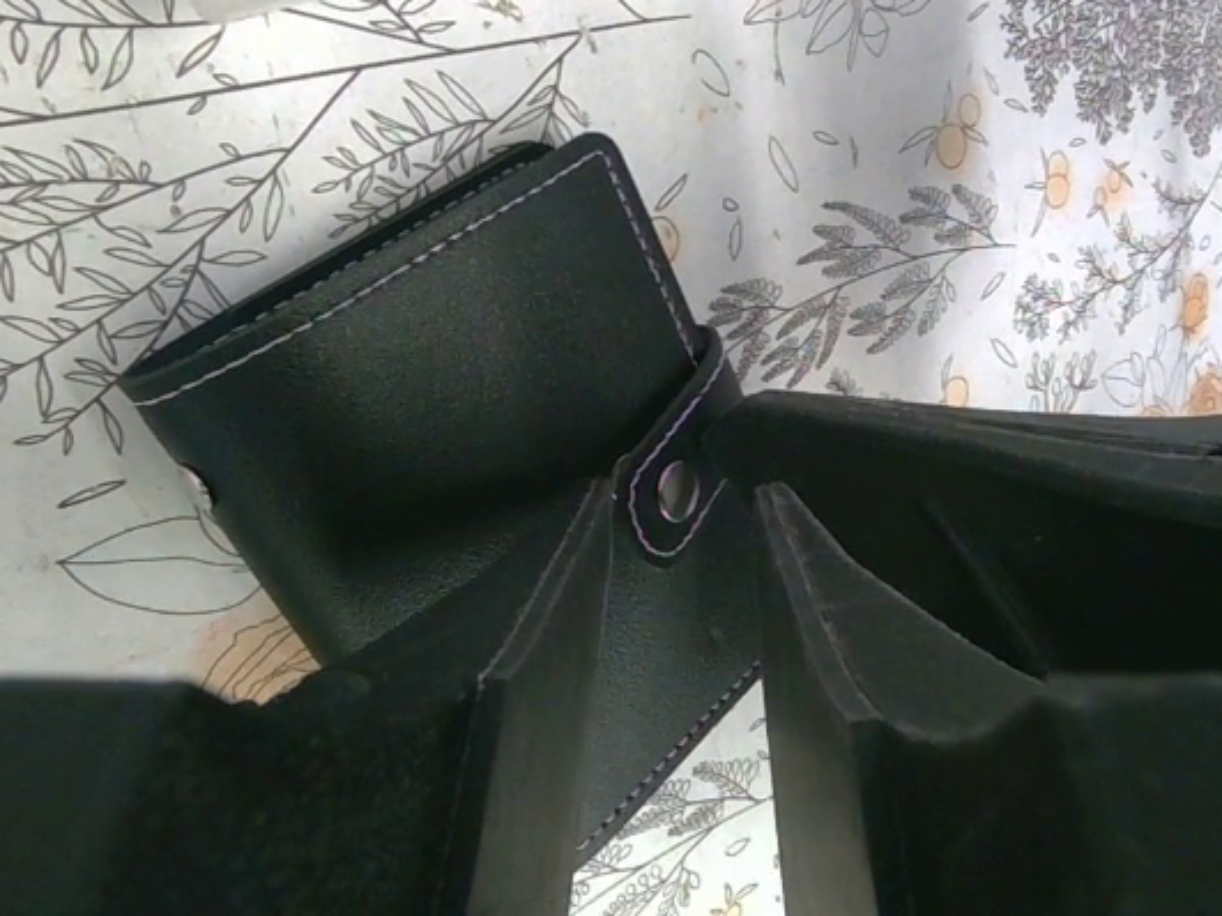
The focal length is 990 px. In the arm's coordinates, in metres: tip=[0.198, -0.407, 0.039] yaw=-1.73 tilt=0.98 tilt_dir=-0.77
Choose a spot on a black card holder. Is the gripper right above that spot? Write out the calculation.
Black card holder: pixel (472, 373)
Spot straight below the gripper: (563, 462)
Error right in the image ≈ -0.026 m
Error up in the image ≈ 0.019 m
Image right, in the arm's axes = (cos(yaw), sin(yaw)) = (cos(-1.73), sin(-1.73)) = (-0.159, -0.987)
Image up, in the arm's axes = (-sin(yaw), cos(yaw)) = (0.987, -0.159)
Move = error right × image right + error up × image up = -0.026 × (-0.159, -0.987) + 0.019 × (0.987, -0.159) = (0.023, 0.023) m
New position = tip + move = (0.198, -0.407) + (0.023, 0.023) = (0.221, -0.384) m
Length of the move = √(0.023² + 0.023²) = 0.033 m
Lined up (within 0.02 m)? 0.033 ≥ 0.02, so no
